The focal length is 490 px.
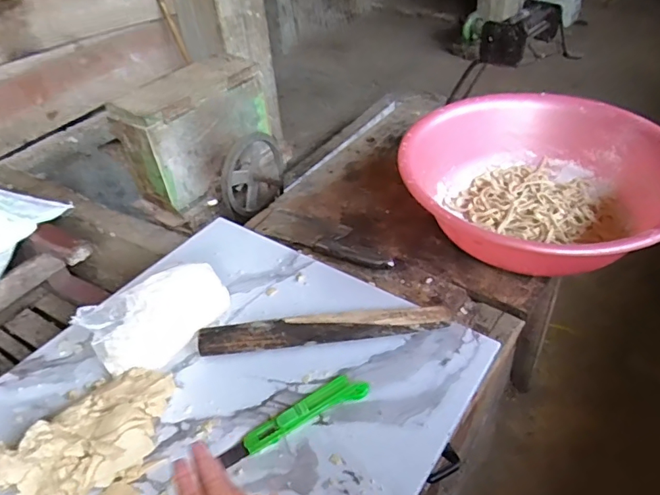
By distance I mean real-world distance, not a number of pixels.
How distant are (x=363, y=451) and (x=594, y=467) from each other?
1.196m

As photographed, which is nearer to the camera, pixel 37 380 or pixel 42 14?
pixel 37 380

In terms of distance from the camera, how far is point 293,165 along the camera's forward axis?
7.338 feet

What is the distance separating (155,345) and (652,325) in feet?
4.864

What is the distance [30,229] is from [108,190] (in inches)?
32.40

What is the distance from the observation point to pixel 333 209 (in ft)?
2.729

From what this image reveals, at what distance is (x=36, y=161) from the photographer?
1.562 metres

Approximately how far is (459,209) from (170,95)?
65.5 cm

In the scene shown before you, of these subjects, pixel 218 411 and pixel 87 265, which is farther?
pixel 87 265

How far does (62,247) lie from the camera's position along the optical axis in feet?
3.436

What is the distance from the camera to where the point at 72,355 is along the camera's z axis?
0.643 m

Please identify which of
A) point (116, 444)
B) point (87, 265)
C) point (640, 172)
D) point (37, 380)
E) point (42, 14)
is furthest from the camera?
point (42, 14)

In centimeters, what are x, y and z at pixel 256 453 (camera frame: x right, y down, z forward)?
(-7.5, 21.5, 51.6)

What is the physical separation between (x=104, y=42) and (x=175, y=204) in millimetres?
968

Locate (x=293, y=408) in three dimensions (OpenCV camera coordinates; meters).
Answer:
(-0.038, 0.175, 0.537)

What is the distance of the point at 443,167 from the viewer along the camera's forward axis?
81.5cm

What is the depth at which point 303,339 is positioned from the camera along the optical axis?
1.931 ft

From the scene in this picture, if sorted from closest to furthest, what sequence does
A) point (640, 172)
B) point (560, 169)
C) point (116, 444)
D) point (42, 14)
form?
point (116, 444), point (640, 172), point (560, 169), point (42, 14)

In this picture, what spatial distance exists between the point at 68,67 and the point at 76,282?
820 millimetres

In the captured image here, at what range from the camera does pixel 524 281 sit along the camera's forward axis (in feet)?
2.174

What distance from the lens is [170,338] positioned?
24.05 inches

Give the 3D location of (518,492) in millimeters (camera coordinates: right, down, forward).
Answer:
(498, 643, 1253)

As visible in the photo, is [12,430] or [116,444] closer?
[116,444]
